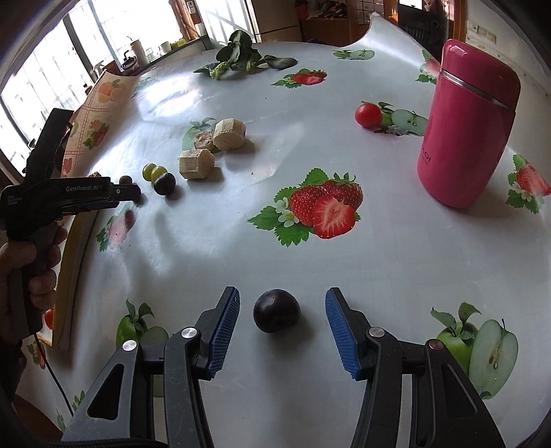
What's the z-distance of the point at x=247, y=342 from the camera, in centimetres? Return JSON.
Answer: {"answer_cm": 12.6}
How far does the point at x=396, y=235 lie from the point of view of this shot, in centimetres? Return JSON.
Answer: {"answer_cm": 14.1}
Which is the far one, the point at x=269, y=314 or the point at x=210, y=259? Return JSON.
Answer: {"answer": "point at x=210, y=259"}
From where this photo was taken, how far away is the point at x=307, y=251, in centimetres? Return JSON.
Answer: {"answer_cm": 15.0}
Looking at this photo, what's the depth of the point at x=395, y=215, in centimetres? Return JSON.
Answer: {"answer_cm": 14.9}
